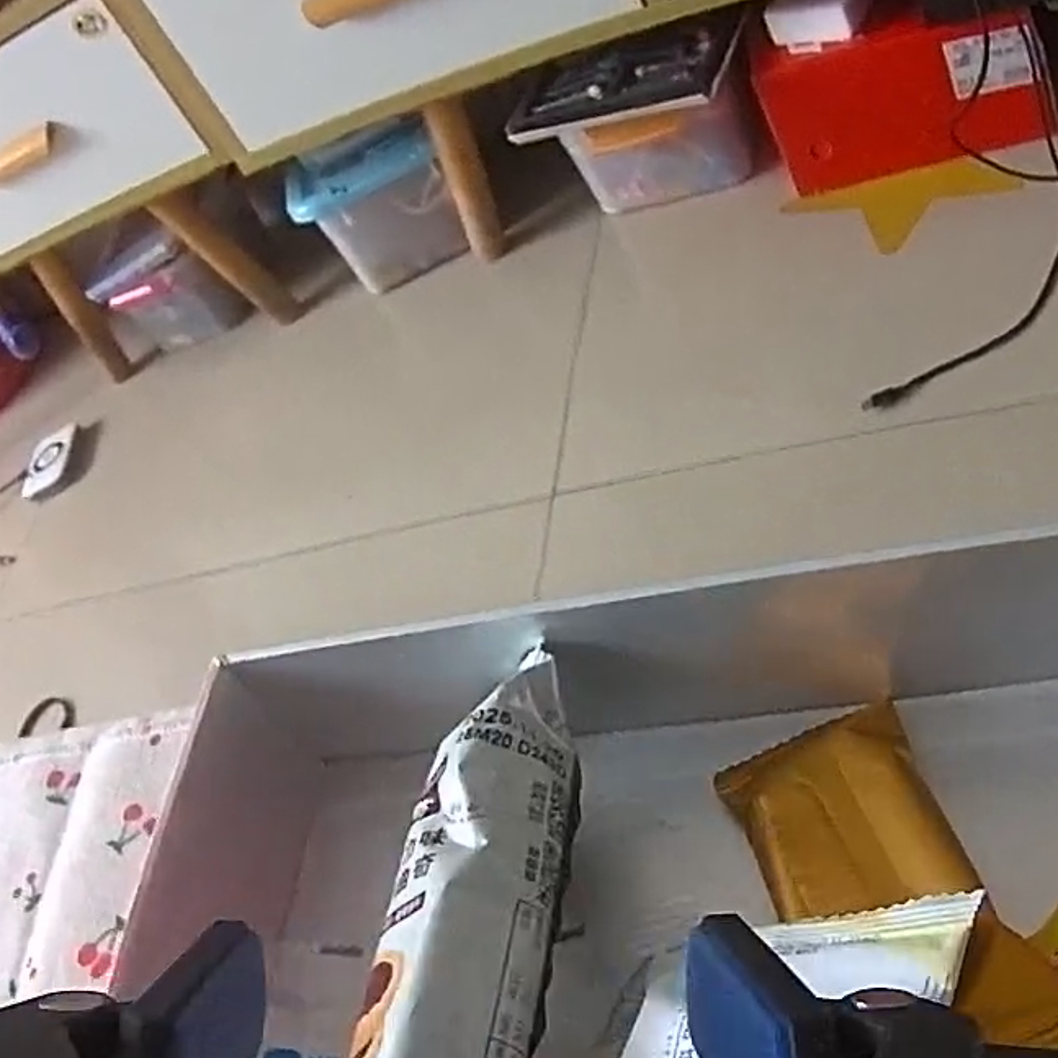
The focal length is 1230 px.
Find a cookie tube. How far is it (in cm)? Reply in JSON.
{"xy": [475, 965], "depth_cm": 19.5}
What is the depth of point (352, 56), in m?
0.86
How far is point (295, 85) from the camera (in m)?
0.89
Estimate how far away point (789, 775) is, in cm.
22.7
